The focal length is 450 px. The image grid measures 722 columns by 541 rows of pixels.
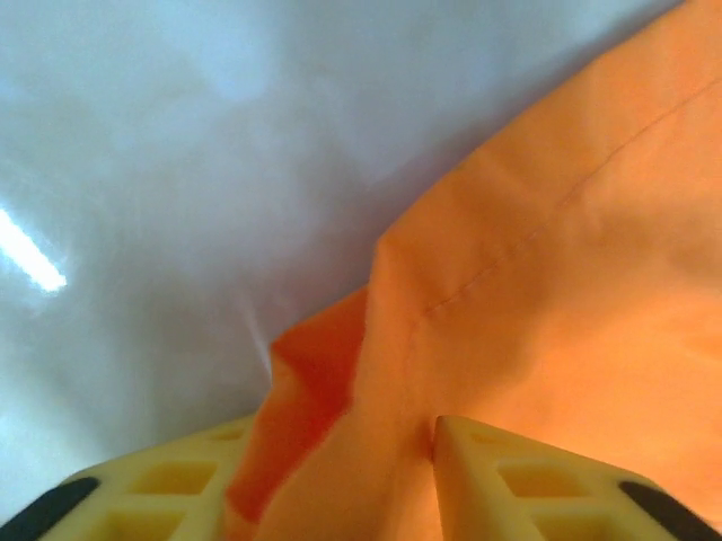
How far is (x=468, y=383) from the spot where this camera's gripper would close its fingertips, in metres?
0.03

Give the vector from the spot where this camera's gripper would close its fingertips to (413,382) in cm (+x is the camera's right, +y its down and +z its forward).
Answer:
(1.2, -1.2, -0.1)

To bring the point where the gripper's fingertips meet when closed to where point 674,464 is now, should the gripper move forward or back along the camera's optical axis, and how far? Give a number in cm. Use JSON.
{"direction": "forward", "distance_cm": 4.3}

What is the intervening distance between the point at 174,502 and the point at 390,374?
0.04 metres

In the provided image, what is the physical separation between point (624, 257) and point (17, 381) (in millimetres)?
131

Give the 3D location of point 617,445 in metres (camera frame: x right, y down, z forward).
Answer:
(0.077, 0.050, 0.129)

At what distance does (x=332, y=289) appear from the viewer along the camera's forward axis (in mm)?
91

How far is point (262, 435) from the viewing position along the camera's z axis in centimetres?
8.0

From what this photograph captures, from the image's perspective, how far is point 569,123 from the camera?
93mm

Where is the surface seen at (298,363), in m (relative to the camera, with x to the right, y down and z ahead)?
(-0.011, 0.018, 0.088)

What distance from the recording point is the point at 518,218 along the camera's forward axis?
0.10 m

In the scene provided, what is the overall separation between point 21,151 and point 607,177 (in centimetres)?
11.3

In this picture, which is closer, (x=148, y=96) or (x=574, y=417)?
(x=148, y=96)

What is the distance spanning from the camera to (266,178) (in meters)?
0.08

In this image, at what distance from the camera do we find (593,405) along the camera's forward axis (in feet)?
0.40

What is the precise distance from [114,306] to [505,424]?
92 mm

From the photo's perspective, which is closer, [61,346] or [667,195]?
[61,346]

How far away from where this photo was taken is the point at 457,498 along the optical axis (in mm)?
77

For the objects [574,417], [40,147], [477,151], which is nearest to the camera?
[40,147]

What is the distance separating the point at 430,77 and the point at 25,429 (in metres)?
0.10

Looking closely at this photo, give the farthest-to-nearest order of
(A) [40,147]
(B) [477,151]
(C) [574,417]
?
(C) [574,417]
(B) [477,151]
(A) [40,147]

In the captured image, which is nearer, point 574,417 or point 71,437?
point 71,437

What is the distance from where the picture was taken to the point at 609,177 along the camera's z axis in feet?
0.32

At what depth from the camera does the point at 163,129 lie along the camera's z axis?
0.240 feet

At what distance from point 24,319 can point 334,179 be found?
60 millimetres

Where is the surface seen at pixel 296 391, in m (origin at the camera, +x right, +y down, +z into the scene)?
(-0.011, 0.022, 0.082)

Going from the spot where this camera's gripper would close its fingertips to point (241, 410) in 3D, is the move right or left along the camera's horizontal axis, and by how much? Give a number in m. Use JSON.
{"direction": "left", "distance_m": 0.024}
